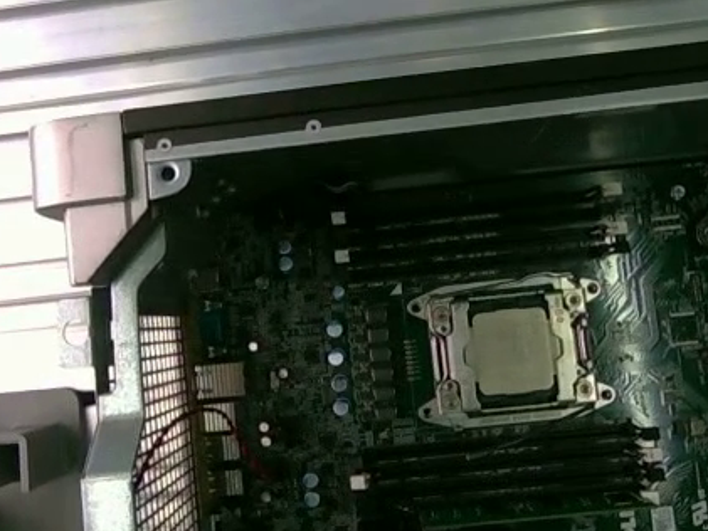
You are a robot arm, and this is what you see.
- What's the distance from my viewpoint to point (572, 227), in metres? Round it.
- 0.35 metres.
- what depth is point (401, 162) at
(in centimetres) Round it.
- 31 centimetres.
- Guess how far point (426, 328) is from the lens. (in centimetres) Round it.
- 36 centimetres.
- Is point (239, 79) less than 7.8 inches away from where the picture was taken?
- No.
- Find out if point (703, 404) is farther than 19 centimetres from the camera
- Yes.
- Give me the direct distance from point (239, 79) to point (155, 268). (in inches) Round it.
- 8 inches.
